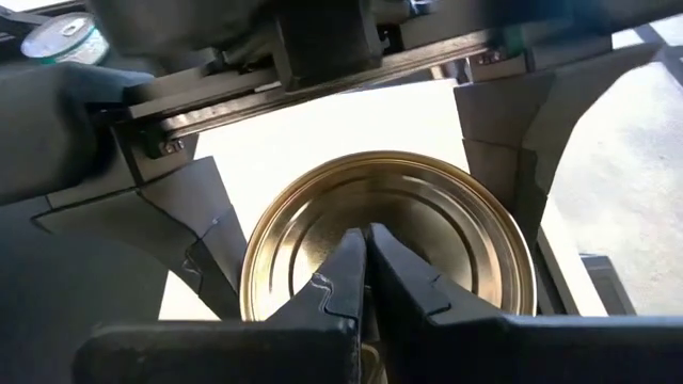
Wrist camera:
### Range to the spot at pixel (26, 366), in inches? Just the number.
7.9

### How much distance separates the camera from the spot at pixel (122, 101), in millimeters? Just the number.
80

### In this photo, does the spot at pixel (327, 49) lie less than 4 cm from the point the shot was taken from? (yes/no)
no

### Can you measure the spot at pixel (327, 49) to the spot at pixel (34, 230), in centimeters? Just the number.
27.7

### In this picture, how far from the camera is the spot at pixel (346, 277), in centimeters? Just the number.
7.3

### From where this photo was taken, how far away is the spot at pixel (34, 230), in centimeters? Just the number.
24.4

